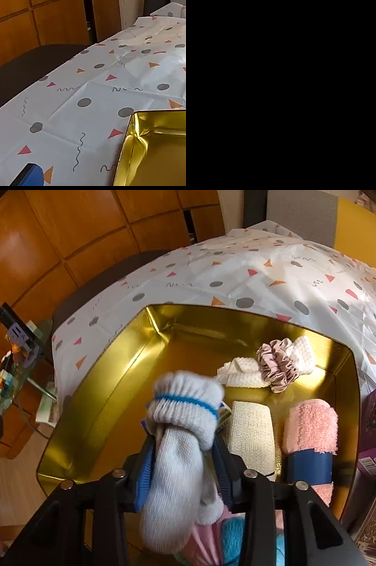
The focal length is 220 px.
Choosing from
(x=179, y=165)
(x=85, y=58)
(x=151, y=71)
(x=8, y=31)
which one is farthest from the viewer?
(x=8, y=31)

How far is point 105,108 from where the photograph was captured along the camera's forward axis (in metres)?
0.44

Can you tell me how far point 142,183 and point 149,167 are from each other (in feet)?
0.10

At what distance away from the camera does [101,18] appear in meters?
1.38

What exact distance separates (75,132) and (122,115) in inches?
3.75

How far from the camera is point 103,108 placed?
442 mm

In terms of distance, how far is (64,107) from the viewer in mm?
477

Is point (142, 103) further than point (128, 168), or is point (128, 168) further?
point (142, 103)

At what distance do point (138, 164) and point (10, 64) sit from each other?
688mm

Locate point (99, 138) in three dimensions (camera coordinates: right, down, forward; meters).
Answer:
(0.011, 0.079, 0.368)

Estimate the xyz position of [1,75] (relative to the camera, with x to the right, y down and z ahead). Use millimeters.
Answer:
(-338, -65, 737)

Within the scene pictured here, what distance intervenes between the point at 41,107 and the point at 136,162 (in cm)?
27.4

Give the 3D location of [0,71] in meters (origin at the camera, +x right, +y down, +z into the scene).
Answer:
(-0.360, -0.084, 0.774)

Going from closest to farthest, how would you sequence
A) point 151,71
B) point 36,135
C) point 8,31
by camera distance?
1. point 36,135
2. point 151,71
3. point 8,31

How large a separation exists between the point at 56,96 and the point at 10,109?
0.12m

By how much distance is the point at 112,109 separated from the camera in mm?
436

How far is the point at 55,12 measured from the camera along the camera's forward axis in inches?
43.24

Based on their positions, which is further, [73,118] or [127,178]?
[73,118]

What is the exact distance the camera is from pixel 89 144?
36.2 cm

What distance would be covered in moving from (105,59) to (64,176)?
0.43 metres

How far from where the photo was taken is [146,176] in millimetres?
278

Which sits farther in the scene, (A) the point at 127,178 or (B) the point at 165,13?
(B) the point at 165,13

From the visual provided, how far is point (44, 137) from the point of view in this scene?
1.309ft
